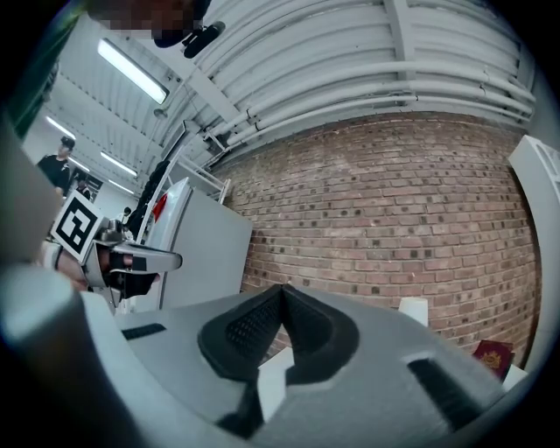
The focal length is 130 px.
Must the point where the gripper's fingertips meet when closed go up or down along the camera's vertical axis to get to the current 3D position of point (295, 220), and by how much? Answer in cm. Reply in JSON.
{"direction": "up", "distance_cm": 4.2}

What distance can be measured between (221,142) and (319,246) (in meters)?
1.83

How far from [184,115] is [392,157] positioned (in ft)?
8.66

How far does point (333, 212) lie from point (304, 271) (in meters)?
0.40

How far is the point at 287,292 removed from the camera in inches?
3.78

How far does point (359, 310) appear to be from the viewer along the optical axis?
2.40 inches

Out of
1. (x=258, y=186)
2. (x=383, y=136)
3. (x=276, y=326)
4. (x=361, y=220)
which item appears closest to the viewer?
(x=276, y=326)

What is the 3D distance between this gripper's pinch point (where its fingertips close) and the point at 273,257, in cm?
79.0

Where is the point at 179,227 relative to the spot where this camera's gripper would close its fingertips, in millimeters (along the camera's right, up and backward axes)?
(-457, 17, -409)

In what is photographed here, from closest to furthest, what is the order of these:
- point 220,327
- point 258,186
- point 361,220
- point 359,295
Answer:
point 220,327, point 359,295, point 361,220, point 258,186

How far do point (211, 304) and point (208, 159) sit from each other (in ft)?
7.74

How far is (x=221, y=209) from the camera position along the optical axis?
730 millimetres

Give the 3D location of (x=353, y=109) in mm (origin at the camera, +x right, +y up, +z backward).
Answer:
(700, 1065, -973)

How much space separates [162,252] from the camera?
0.488 feet

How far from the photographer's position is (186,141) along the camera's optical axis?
5.195 feet

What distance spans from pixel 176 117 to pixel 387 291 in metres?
3.08

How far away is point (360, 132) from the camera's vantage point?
88.5 centimetres

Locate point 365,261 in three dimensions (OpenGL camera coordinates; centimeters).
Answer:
(42.6, -21.4, -59.5)

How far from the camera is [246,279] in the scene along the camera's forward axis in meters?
0.91

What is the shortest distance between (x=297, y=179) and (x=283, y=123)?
65.2cm

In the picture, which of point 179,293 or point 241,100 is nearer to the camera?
point 179,293

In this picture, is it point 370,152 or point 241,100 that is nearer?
point 370,152

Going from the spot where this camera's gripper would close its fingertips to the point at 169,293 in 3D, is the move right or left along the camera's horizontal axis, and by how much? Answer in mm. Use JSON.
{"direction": "left", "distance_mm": 492}

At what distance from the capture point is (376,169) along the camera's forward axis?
725 millimetres

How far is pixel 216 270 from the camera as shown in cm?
67.7

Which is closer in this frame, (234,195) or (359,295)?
(359,295)

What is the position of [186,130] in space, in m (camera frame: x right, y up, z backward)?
(-1.315, 1.227, -1.397)
